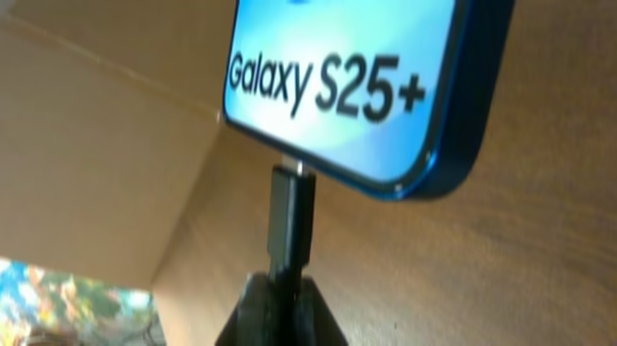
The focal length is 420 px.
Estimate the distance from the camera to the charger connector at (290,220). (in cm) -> 9
